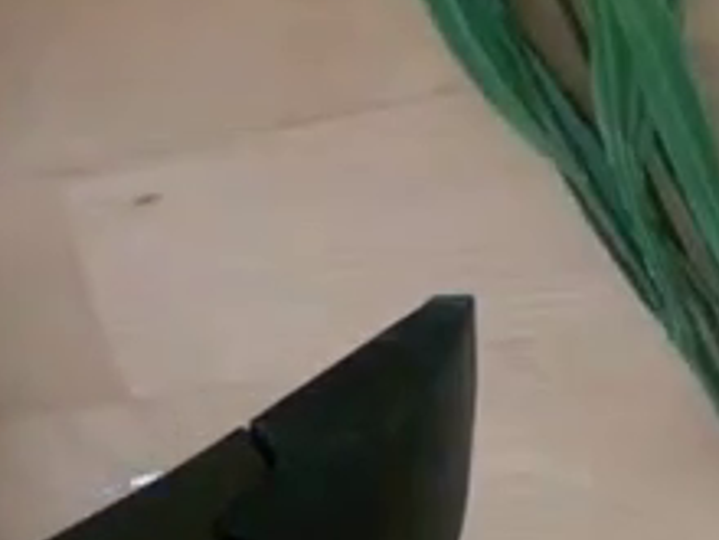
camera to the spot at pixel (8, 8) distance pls 0.208 m
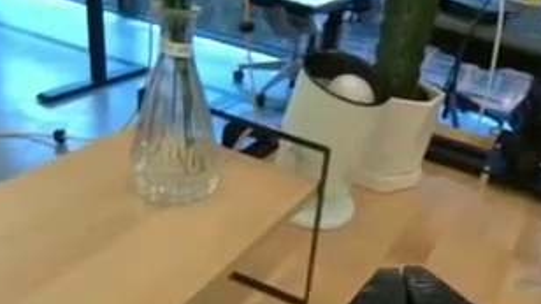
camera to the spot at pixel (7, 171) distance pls 2.550 m
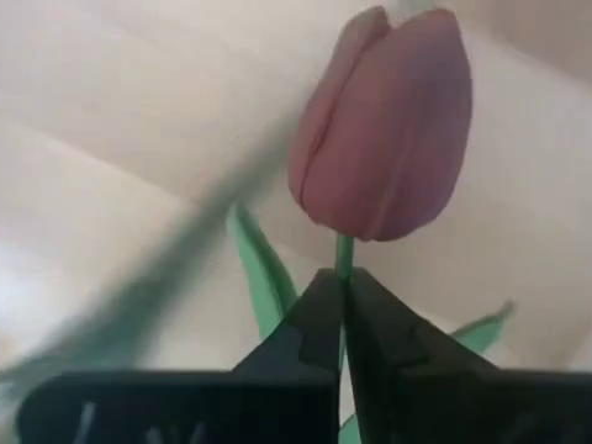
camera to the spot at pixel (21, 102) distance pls 0.151 m
